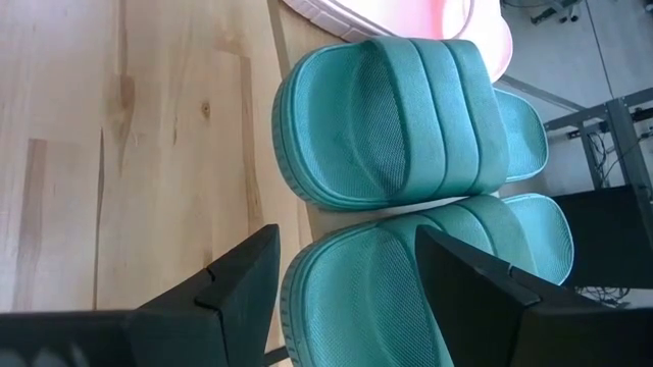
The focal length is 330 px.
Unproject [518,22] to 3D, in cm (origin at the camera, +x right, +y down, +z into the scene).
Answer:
(170.5, -139.8, 290.1)

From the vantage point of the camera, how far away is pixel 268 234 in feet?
0.312

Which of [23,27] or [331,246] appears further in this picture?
[23,27]

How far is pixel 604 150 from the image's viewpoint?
246.6 cm

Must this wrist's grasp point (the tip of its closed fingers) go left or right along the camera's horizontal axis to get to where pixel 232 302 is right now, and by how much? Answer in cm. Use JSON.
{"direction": "left", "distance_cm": 2.8}

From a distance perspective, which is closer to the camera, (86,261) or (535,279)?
(535,279)

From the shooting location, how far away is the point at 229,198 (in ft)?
1.030

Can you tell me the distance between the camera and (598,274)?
2004mm

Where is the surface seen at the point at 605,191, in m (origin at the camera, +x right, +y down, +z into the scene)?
(1.701, 0.061, 1.996)

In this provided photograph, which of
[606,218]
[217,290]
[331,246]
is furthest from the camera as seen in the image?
[606,218]

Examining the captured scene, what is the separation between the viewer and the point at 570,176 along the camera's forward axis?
2.635 m

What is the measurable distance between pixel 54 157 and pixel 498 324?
0.303 metres

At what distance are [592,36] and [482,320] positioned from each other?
5353 millimetres

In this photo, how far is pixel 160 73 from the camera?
30.4cm

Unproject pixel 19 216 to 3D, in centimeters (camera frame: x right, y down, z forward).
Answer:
(-21.4, 2.5, 23.0)

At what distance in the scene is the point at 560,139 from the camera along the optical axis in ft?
8.947

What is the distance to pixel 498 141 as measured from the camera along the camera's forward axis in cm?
19.3

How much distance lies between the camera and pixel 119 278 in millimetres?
253

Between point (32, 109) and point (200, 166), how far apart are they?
0.127m

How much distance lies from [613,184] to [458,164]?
9.684 feet

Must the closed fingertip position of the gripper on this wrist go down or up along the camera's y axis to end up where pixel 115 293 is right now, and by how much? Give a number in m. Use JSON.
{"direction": "down", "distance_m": 0.067}

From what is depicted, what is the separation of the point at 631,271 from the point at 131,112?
100.94 inches

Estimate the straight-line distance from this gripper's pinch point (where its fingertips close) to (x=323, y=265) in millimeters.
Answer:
41

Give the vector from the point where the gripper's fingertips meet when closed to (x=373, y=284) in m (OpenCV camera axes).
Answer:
(0.011, 0.029, 0.042)

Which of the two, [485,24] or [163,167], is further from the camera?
[163,167]

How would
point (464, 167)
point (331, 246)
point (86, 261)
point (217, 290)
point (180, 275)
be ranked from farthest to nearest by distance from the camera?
point (180, 275)
point (86, 261)
point (464, 167)
point (331, 246)
point (217, 290)

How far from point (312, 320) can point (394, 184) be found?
0.246ft
